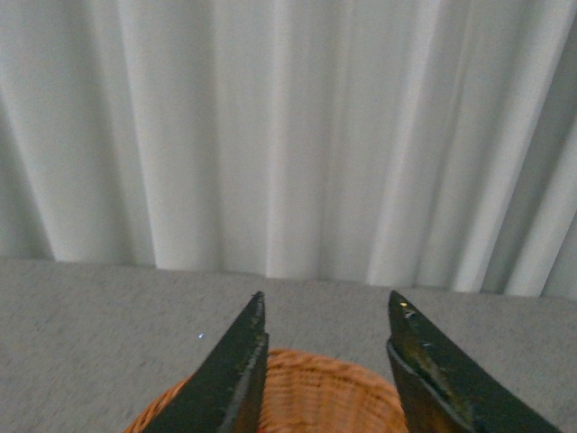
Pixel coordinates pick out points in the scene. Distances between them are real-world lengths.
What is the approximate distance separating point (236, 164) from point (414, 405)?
378 millimetres

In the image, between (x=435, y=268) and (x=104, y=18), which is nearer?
(x=104, y=18)

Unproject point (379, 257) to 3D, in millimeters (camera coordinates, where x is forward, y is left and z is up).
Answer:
(478, -121, -47)

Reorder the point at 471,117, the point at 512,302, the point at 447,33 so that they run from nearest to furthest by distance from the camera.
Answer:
the point at 447,33
the point at 471,117
the point at 512,302

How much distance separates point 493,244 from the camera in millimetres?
445

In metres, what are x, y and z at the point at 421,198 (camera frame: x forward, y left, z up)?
(0.448, -0.166, 0.029)

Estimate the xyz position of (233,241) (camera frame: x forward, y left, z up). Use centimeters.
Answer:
(48.6, 7.4, -2.6)

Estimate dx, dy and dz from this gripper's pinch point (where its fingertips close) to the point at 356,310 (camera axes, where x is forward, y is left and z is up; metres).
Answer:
(0.322, -0.072, -0.083)

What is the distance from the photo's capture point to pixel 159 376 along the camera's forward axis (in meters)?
0.333

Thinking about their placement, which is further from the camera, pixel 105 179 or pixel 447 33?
pixel 105 179

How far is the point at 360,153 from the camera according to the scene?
417mm

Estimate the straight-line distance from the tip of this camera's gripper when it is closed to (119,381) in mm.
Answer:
303

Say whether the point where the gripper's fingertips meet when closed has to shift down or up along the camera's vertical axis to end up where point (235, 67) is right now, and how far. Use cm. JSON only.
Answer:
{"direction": "up", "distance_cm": 18.5}

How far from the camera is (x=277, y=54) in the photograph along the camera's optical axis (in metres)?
0.366

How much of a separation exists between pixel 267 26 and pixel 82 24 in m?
0.195

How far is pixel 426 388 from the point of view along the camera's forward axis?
72 millimetres

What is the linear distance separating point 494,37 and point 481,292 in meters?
0.303

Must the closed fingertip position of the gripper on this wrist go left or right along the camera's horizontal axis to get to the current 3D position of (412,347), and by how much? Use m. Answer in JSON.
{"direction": "right", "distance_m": 0.018}

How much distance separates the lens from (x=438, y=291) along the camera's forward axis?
0.461 meters

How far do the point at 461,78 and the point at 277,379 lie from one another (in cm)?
35.3

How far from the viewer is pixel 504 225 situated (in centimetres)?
46.9

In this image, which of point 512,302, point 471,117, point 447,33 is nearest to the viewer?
point 447,33

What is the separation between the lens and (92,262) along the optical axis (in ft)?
1.579

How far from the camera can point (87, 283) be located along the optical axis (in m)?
0.441

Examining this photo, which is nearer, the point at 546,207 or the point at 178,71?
the point at 178,71

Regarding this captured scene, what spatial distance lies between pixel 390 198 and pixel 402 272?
0.110 meters

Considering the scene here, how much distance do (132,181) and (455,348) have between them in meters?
0.433
